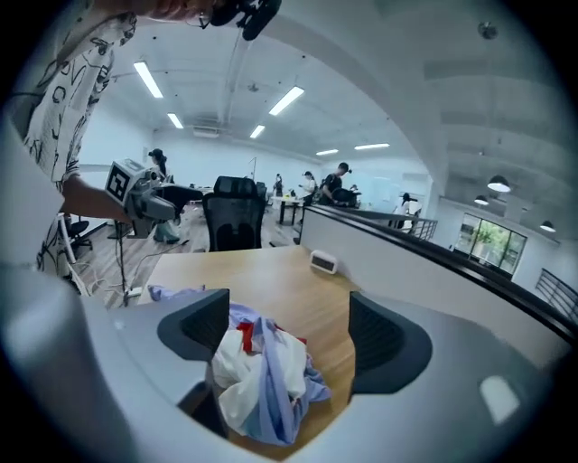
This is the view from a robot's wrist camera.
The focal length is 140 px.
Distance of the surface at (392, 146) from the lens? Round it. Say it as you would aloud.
Three hundred fifty-seven centimetres
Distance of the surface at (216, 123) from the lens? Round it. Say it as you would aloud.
Three hundred ninety-nine centimetres
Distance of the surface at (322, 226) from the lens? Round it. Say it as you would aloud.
Seventy-two centimetres
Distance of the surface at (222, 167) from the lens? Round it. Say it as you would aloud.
Four hundred sixty-one centimetres
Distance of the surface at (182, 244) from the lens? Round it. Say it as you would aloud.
Two hundred four centimetres
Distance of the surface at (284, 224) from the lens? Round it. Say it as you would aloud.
Four hundred two centimetres
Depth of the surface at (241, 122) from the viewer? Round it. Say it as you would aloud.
Four hundred twenty-nine centimetres
